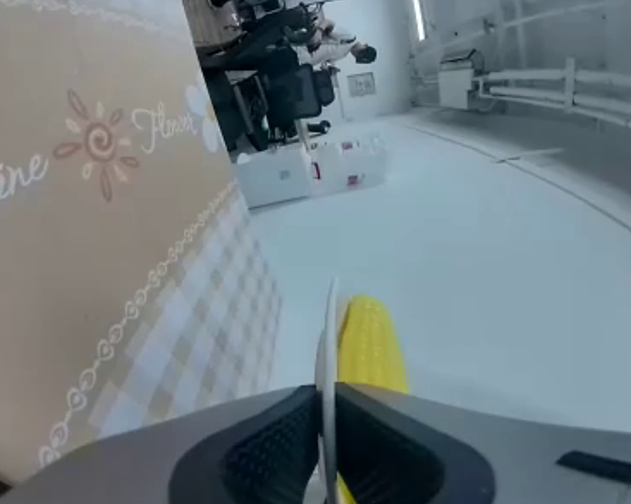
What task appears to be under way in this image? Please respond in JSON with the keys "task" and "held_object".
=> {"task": "gripping or handling an object with a two-fingered gripper", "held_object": "thin white object seen edge-on"}
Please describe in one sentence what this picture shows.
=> The picture shows a sideways view of a room from a gripper's camera, with two dark gripper fingers around a thin white object, a yellow corn-like object just beyond them, and a beige and checked patterned surface on the left.
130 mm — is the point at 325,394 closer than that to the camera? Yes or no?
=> yes
